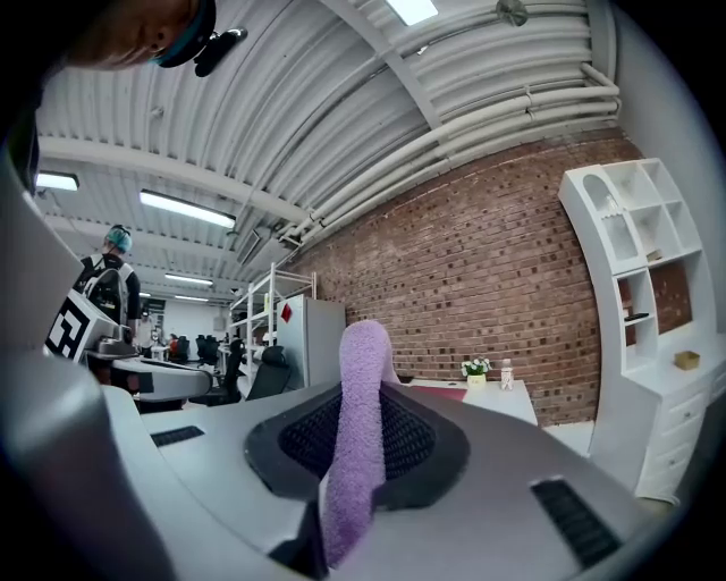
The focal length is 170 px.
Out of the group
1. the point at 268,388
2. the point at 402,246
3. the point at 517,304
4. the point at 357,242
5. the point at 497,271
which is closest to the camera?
the point at 517,304

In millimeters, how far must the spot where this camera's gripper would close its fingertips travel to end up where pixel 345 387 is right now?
14

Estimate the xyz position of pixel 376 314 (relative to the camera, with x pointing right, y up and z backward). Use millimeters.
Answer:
(123, -182, -1664)

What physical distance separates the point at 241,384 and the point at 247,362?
1.956 ft

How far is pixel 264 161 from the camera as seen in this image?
1.40 metres

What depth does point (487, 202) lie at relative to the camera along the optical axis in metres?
1.10

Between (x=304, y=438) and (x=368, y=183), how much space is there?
1.91 m

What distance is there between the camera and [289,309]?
1515mm

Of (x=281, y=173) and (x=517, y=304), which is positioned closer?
(x=517, y=304)

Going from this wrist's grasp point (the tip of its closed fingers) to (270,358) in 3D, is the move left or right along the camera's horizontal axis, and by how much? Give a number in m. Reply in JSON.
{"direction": "left", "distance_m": 0.817}

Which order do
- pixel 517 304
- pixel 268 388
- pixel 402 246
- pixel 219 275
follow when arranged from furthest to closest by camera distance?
pixel 219 275
pixel 402 246
pixel 268 388
pixel 517 304

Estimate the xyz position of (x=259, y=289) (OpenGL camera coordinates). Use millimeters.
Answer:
(-1499, 93, -2243)

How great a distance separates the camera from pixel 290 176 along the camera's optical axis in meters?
1.65

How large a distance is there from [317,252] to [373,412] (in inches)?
101.39

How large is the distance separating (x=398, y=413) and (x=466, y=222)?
154.4 cm

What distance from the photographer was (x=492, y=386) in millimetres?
851

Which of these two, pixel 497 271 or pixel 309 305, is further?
pixel 309 305

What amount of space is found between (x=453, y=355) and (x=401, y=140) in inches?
80.11

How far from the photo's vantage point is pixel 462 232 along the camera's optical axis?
4.028ft

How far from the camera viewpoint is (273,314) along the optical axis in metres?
1.84

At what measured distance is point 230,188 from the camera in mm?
1425

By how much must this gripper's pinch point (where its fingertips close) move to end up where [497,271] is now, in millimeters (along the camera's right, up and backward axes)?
(968, 230, -934)

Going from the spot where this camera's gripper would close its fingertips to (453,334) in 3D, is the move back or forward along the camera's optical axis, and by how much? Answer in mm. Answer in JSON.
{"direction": "forward", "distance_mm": 1089}

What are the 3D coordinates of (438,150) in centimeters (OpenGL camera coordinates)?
(62.5, 121.8, -110.5)

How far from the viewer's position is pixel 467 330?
1.13m

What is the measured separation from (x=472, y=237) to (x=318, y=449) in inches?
59.35
